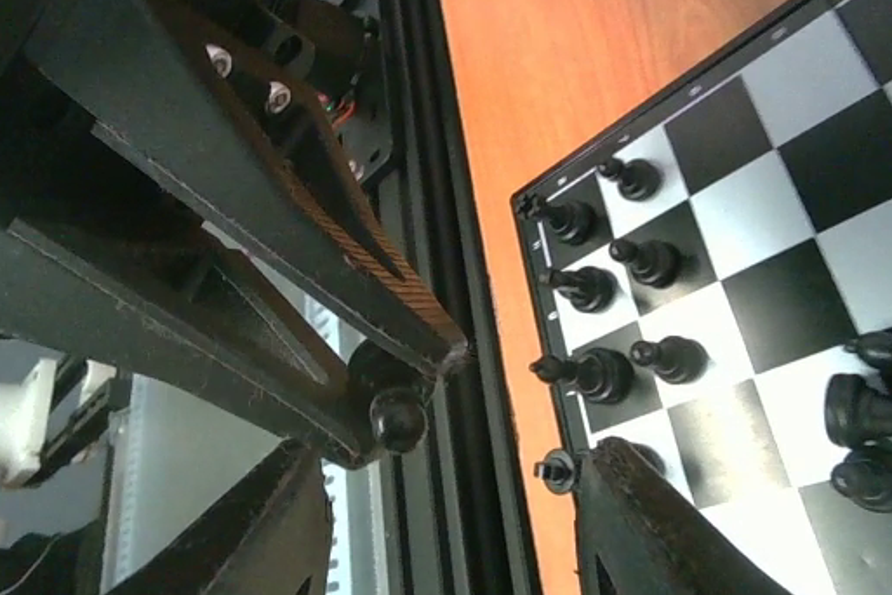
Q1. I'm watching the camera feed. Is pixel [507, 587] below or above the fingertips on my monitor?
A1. below

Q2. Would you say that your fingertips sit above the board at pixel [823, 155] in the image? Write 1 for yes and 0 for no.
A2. 0

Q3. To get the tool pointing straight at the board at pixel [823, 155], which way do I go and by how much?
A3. 10.8 centimeters to the right / 0.6 centimeters up

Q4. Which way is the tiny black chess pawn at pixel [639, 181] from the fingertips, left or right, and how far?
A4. 6.5 centimeters to the right

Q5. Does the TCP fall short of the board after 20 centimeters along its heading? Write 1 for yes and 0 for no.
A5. 0

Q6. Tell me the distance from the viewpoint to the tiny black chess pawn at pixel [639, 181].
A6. 24.1 centimeters

